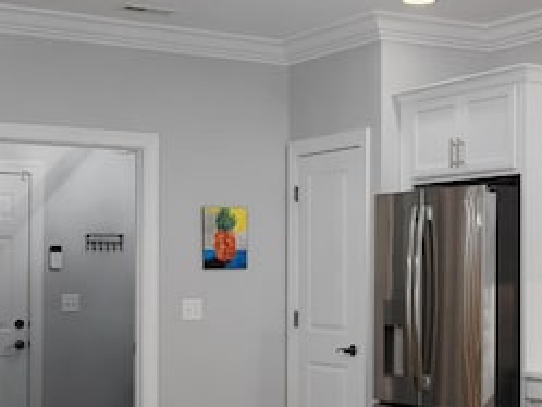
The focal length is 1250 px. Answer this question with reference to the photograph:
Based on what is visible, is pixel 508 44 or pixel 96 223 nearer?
pixel 508 44

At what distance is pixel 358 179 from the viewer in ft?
21.2

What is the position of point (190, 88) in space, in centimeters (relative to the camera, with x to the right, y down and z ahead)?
(-43, -62, 691)

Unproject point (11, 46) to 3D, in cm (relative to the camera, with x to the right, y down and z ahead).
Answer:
(-128, -77, 650)

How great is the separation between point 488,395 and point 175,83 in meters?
2.54

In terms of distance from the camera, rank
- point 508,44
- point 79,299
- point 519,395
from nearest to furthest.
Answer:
point 519,395
point 508,44
point 79,299

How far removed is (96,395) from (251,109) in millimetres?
2840

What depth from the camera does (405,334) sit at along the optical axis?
19.1 feet

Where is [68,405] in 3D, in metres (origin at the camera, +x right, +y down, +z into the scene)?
(-1.39, 1.41, 8.81)

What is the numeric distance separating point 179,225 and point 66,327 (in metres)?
2.35

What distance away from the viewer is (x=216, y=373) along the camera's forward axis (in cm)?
688

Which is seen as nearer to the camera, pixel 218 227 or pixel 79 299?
pixel 218 227

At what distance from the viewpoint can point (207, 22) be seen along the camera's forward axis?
6588 mm

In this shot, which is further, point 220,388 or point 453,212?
point 220,388

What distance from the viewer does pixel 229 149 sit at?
275 inches

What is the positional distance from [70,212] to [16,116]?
253 centimetres

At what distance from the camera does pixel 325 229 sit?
6.73m

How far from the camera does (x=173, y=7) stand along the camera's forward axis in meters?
6.26

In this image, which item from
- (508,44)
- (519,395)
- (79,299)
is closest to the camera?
(519,395)

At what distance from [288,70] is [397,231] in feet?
5.17

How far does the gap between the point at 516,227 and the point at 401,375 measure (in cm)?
91

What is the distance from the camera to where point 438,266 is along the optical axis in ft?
18.6

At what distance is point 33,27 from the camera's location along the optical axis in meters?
6.50
